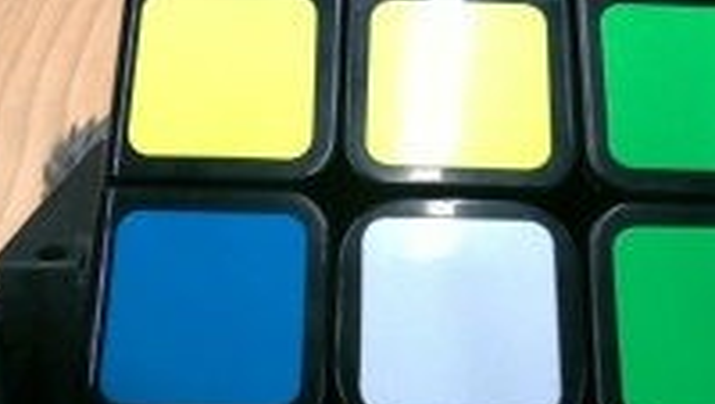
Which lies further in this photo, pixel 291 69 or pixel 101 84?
pixel 101 84

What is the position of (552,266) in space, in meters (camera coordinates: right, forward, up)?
(0.019, 0.074, -0.006)

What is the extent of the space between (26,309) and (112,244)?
1.2 centimetres

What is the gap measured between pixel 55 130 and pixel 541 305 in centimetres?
22.5

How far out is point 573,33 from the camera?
7.9cm

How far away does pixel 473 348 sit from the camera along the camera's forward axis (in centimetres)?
7.2

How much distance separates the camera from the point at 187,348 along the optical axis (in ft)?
0.239

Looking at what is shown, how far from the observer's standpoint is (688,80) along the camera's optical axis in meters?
0.078

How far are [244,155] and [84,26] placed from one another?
0.783 ft

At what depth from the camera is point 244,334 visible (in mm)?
73

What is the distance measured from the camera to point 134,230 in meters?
0.076

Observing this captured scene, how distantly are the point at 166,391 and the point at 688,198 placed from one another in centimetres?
5.3

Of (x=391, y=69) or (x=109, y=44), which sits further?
(x=109, y=44)

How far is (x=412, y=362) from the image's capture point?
72 mm

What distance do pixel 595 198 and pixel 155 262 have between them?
0.043 meters

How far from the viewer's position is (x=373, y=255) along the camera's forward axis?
7.4 centimetres

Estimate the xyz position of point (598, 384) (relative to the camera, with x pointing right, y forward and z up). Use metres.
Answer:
(0.022, 0.071, -0.017)

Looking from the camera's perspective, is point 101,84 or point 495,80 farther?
point 101,84

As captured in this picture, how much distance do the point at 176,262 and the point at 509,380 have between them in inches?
1.31

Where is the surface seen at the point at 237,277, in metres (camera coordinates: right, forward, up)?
(-0.011, 0.074, -0.007)

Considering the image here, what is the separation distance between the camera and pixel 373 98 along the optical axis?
3.07 inches
